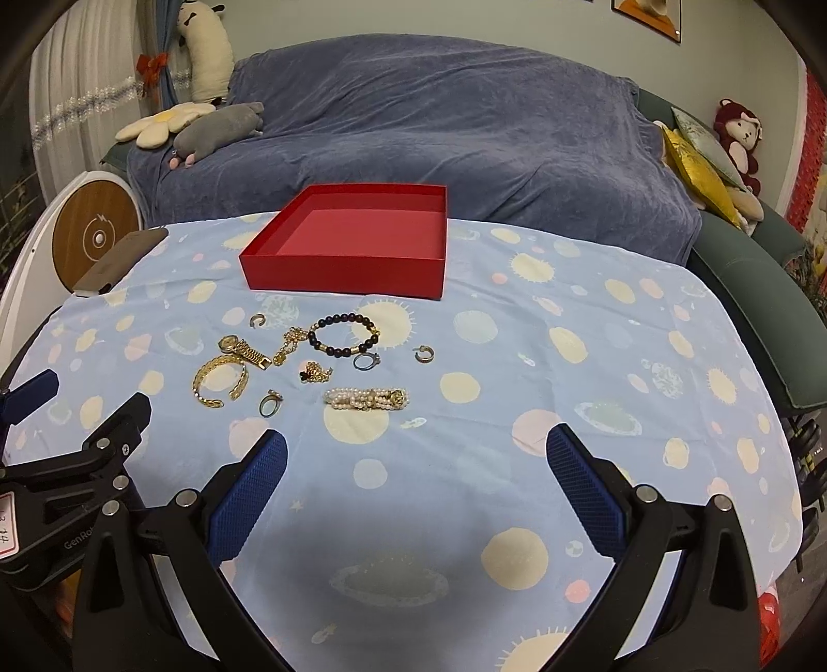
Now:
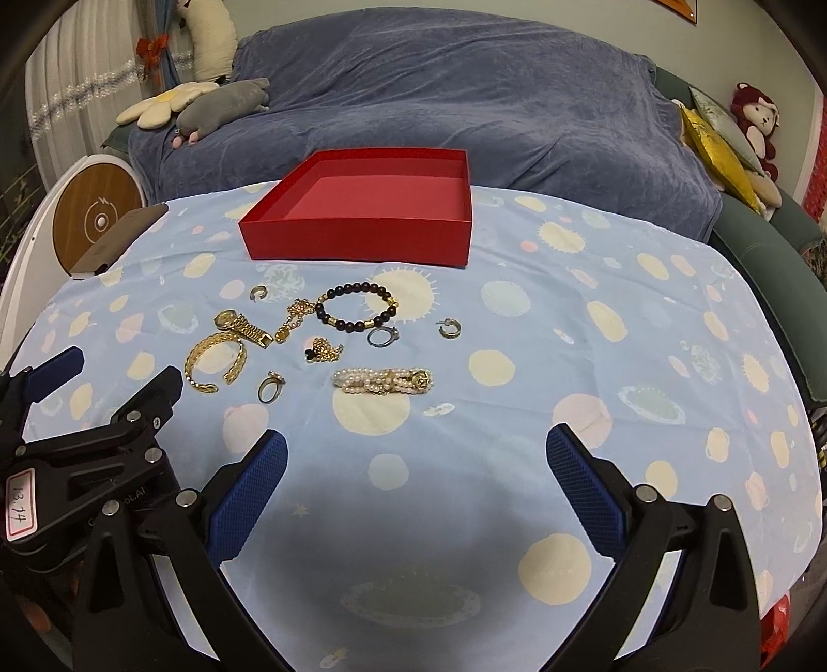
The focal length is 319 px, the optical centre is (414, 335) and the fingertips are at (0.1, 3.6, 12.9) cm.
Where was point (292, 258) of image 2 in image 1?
[288, 289]
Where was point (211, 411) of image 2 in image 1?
[217, 423]
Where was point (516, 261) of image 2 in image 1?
[487, 293]
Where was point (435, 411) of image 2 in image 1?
[410, 424]
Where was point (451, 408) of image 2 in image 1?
[423, 421]
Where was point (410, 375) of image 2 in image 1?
[389, 394]
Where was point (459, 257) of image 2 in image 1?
[434, 290]
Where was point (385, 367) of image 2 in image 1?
[367, 387]
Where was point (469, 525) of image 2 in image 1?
[439, 519]
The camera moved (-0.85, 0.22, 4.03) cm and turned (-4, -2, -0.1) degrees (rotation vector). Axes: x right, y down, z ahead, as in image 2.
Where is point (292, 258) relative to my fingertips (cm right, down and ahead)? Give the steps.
Same point in image 1: (288, 289)
Lens distortion: small
Corrected for the turn = (288, 289) rotated by (4, 2, 0.1) degrees = (299, 267)
Shift in y = 267 - 258 = 9 px, too small to triangulate
Estimated depth: about 31.3 cm
Right of the camera: about -12.8 cm
Down from the camera: about -8.1 cm
Offset = (right, down, depth) - fingertips = (-12.8, -8.1, 31.3) - (0.1, 3.6, 12.9) = (-12.9, -11.7, 18.4) cm
Between the fingers? no
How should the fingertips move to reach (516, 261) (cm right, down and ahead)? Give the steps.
Same point in image 1: (487, 293)
Lens distortion: too large to triangulate
Estimated depth: about 31.3 cm
Right of the camera: about 10.6 cm
Down from the camera: about -7.7 cm
Offset = (right, down, depth) - fingertips = (10.6, -7.7, 31.3) - (0.1, 3.6, 12.9) = (10.5, -11.3, 18.4) cm
Between the fingers? no
